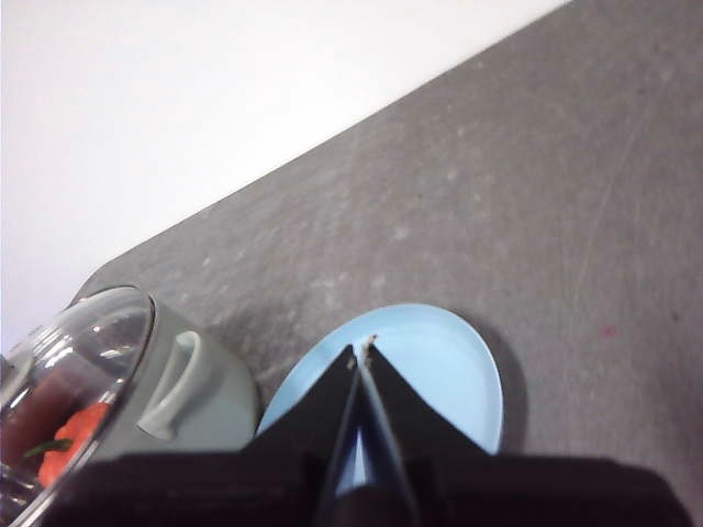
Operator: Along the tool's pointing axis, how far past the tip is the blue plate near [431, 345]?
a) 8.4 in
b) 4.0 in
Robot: a
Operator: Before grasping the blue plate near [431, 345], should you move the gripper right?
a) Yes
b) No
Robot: a
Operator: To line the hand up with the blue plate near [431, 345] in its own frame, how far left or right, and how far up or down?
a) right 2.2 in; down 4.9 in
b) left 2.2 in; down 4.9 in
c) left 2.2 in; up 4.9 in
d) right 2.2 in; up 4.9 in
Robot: a
